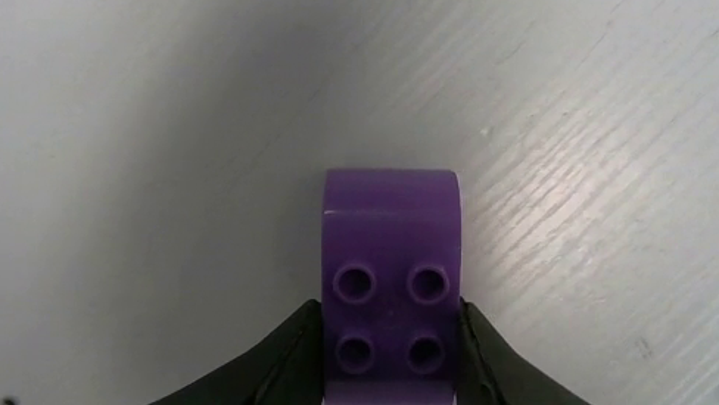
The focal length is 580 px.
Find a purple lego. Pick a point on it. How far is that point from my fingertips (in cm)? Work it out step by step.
Where the fingertips would meet: pixel (391, 315), depth ≈ 14.9 cm
Purple lego: pixel (391, 251), depth ≈ 12.8 cm
Forward = object depth - fingertip depth = 12.8 - 14.9 = -2.1 cm
Right of the fingertips ≈ 0.1 cm
Down from the fingertips ≈ -1.7 cm
Distance = √(forward² + right² + down²) = √((-2.1)² + 0.1² + (-1.7)²) = 2.7 cm
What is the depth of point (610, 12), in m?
0.138
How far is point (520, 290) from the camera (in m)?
0.151
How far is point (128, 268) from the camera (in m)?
0.150
